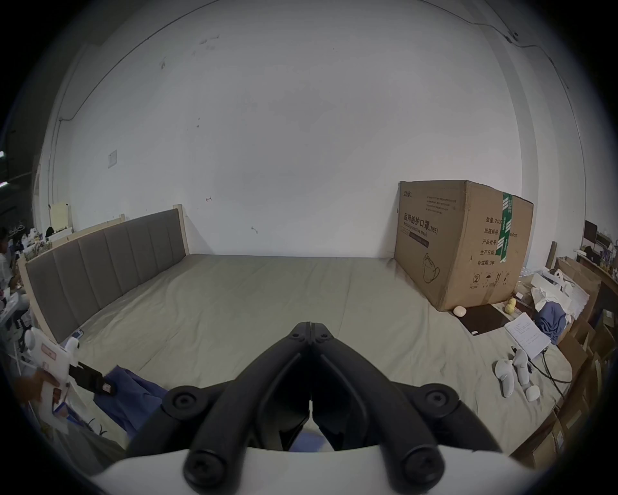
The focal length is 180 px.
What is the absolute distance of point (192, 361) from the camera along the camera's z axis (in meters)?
0.38

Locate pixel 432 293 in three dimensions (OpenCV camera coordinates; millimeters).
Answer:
(525, 193, 652)

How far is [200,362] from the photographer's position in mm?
379

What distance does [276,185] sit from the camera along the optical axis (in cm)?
108.2

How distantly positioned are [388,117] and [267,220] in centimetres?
102.7

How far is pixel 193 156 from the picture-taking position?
1038mm

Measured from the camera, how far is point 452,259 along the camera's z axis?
535 millimetres

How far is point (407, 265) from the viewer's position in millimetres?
938

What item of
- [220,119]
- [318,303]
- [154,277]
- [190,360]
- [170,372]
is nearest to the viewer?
[170,372]

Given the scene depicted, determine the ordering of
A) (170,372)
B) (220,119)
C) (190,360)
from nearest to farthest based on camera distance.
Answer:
(170,372) < (190,360) < (220,119)

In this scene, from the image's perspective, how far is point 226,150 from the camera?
1.02 metres

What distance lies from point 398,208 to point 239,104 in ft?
4.10

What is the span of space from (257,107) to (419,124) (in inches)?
41.50

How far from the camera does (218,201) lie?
1.13m

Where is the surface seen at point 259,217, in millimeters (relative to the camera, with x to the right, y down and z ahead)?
(-320, -198, 1151)

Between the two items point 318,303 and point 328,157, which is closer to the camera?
point 318,303

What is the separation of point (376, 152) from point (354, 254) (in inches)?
26.19

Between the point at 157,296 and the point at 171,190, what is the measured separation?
900 mm

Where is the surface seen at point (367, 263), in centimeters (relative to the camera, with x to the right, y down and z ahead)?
(34.9, 9.4, 104.6)

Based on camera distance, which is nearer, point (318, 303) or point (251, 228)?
point (318, 303)

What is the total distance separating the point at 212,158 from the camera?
3.416 ft

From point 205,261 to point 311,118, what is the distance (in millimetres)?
1128

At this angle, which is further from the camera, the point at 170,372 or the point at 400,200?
the point at 400,200
